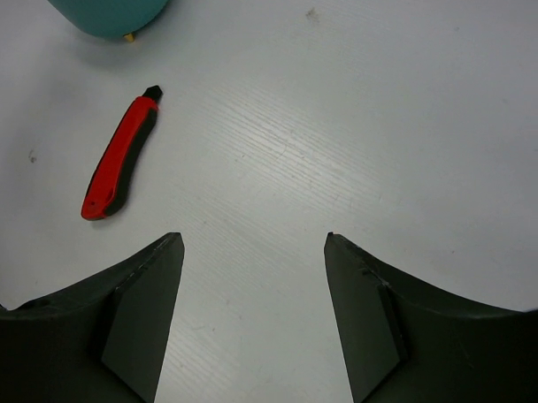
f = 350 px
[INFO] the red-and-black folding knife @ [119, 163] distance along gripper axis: 16.9 centimeters
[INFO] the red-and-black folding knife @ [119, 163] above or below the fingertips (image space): above
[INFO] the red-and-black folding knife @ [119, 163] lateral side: left
